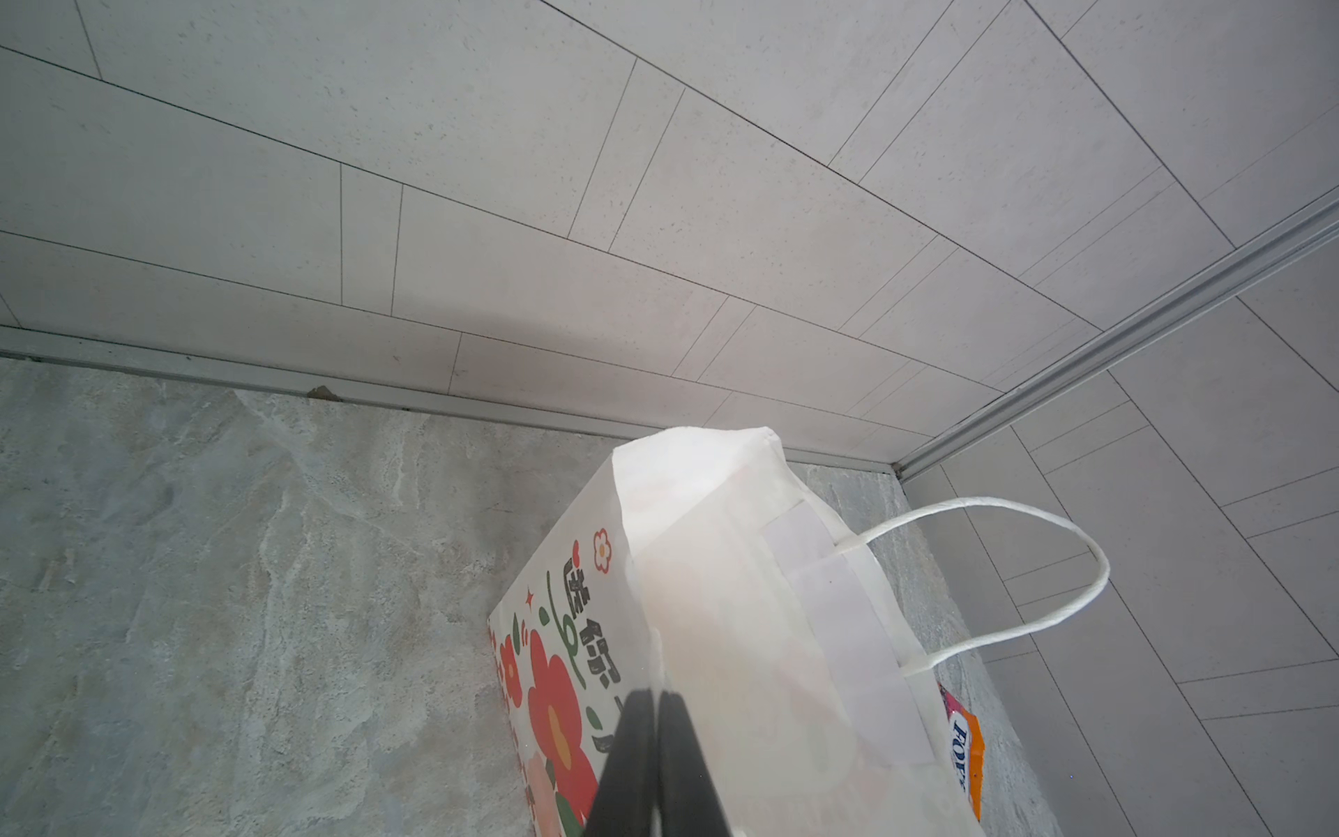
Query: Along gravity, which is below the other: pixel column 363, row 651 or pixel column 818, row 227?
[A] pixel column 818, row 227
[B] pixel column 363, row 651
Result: [B]
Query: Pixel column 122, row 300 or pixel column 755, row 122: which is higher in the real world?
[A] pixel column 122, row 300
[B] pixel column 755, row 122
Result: [B]
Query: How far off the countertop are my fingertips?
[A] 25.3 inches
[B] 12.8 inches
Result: [B]
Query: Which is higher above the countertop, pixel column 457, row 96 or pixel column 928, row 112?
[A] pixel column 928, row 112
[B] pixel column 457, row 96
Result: [A]
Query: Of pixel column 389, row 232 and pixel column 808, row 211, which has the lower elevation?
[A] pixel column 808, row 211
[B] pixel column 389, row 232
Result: [B]
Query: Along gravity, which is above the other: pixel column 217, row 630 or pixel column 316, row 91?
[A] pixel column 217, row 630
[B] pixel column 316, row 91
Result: [B]
